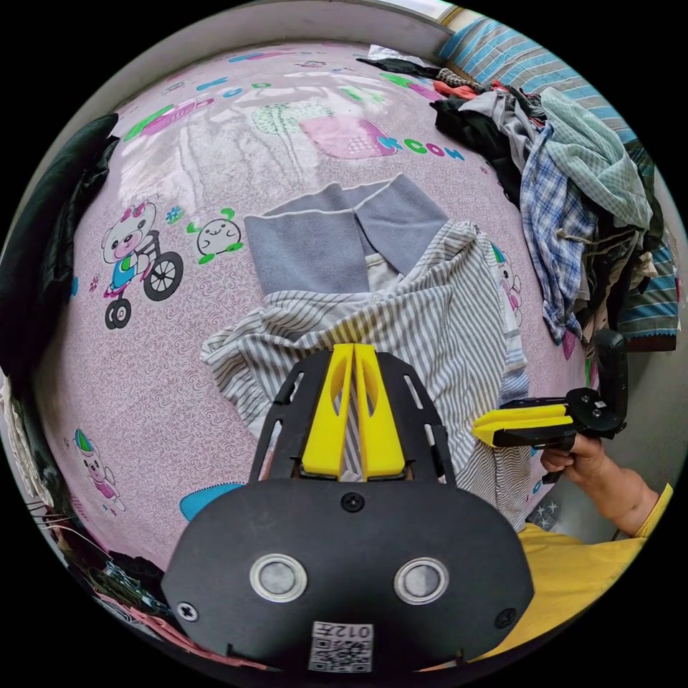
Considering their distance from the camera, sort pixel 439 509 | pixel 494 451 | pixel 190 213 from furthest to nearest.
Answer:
pixel 494 451, pixel 190 213, pixel 439 509

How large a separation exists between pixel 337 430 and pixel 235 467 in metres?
0.20

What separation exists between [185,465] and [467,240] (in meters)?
0.47

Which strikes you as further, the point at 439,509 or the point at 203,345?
the point at 203,345

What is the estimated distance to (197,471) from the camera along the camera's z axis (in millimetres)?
180

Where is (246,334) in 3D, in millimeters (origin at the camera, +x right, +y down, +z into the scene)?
(-92, -14, 173)

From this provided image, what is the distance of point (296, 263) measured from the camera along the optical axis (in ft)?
0.64

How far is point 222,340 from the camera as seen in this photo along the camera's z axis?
0.18m

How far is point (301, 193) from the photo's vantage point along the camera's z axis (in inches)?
8.11

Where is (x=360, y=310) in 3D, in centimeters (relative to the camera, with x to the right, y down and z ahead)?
(1.3, -3.7, 18.9)

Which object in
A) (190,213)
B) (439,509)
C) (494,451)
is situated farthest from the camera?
(494,451)

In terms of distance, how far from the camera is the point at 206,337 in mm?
187

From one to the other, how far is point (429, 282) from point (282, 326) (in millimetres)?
173

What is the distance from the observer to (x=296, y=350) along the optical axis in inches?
7.27

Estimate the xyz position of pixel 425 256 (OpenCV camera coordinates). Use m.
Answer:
(0.098, -0.115, 0.222)

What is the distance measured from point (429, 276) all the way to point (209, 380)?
278 millimetres

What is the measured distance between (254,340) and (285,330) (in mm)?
30

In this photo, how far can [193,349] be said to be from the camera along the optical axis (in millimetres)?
184

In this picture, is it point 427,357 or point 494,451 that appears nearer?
point 427,357

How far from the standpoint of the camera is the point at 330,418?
3.12 inches

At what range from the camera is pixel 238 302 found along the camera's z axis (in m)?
0.19

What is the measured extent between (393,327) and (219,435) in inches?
8.86

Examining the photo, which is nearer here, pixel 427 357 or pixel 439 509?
pixel 439 509
